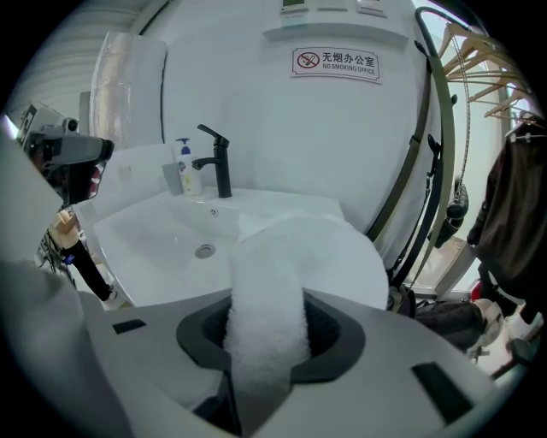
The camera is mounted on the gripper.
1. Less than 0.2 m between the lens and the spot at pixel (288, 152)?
no
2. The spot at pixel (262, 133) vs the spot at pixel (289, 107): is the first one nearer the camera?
no
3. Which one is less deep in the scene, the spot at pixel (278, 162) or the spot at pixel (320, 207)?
spot at pixel (320, 207)
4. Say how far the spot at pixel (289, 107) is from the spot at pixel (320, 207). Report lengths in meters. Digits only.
0.308
